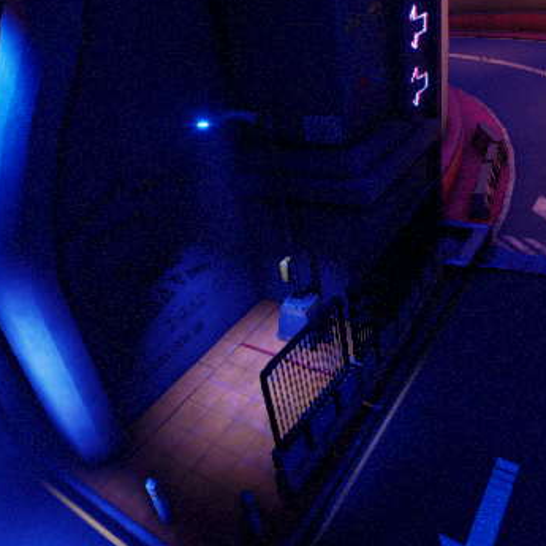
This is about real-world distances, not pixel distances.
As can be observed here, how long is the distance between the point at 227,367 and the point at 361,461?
3971 millimetres

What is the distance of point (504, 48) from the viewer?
36565 millimetres

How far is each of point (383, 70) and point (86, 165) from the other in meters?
7.13

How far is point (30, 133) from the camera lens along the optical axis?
307 inches

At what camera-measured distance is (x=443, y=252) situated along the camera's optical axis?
50.2ft

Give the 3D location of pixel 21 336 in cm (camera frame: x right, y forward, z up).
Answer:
(-452, 876, -112)

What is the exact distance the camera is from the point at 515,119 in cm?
2417

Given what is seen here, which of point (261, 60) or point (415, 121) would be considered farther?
point (415, 121)

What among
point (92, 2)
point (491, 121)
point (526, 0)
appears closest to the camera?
point (92, 2)

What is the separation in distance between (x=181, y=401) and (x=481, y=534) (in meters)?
6.45

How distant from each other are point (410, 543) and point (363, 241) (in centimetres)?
597

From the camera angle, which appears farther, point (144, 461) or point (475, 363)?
point (475, 363)

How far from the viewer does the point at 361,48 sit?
10753 mm

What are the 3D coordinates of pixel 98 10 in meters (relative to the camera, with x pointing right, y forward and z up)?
(-3.16, 8.71, 4.73)

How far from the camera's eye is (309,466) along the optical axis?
31.1 feet

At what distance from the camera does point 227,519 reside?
9.12 meters

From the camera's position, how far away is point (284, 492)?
30.9ft

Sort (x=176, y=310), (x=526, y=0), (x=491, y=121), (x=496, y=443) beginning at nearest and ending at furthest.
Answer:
(x=496, y=443) → (x=176, y=310) → (x=491, y=121) → (x=526, y=0)

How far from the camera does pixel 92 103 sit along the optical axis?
29.4 ft

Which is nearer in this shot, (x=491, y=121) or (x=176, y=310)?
(x=176, y=310)

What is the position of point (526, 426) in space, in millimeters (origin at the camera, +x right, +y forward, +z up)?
(4737, 10133, -2883)

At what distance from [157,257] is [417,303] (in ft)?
21.0

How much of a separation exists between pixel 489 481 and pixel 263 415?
14.4 ft
